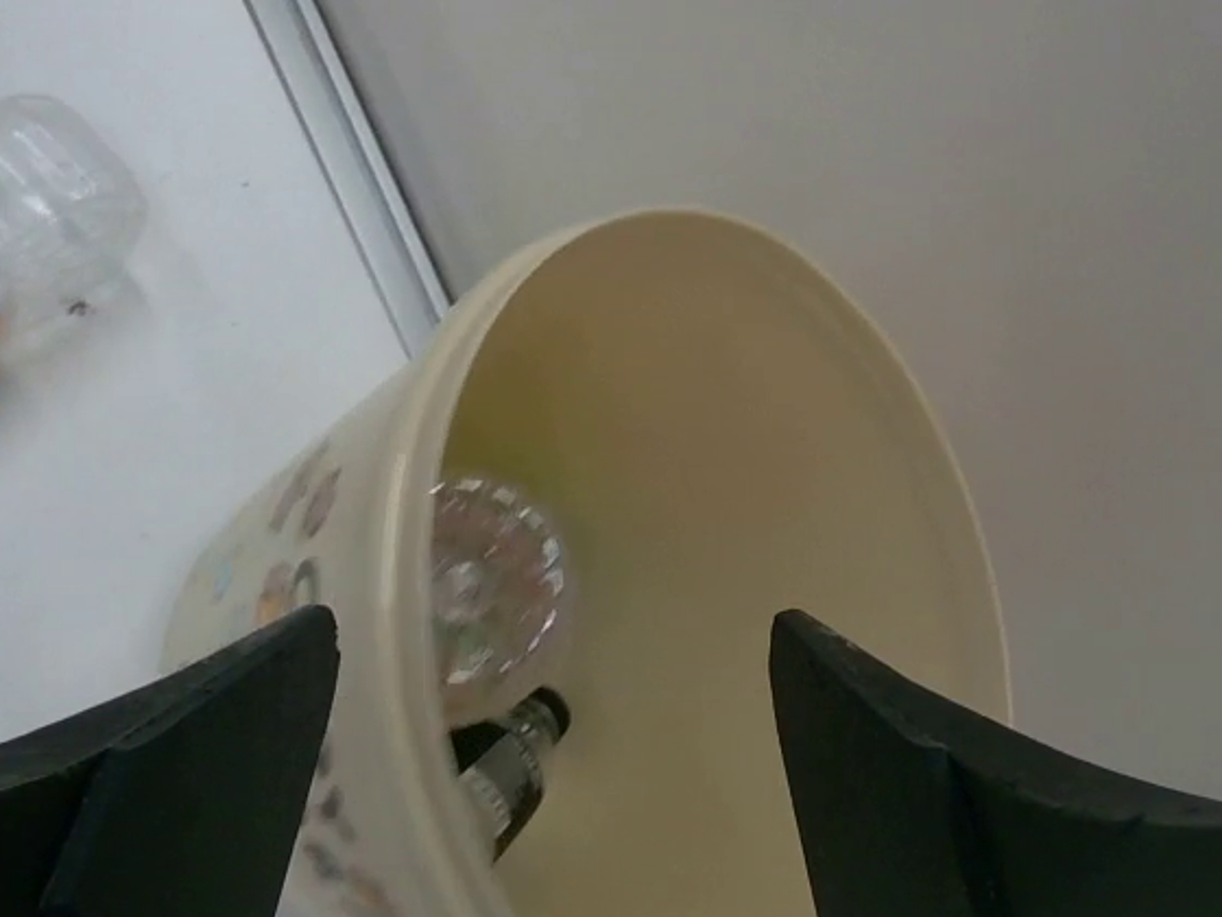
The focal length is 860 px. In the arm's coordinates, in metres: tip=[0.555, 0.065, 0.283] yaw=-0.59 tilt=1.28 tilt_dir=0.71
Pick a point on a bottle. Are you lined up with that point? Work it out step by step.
Bottle: at (3, 217)
Where the gripper would land if it went straight down: (133, 711)
Error right in the image ≈ -0.081 m
Error up in the image ≈ 0.157 m
Image right, in the arm's axes = (cos(yaw), sin(yaw)) = (cos(-0.59), sin(-0.59)) = (0.831, -0.556)
Image up, in the arm's axes = (-sin(yaw), cos(yaw)) = (0.556, 0.831)
Move = error right * image right + error up * image up = -0.081 * (0.831, -0.556) + 0.157 * (0.556, 0.831) = (0.020, 0.176) m
Goal = tip + move = (0.555, 0.065) + (0.020, 0.176) = (0.575, 0.241) m
Distance to move = sqrt(0.020^2 + 0.176^2) = 0.177 m
Lined up (within 0.02 m)? 0.177 >= 0.02, so no
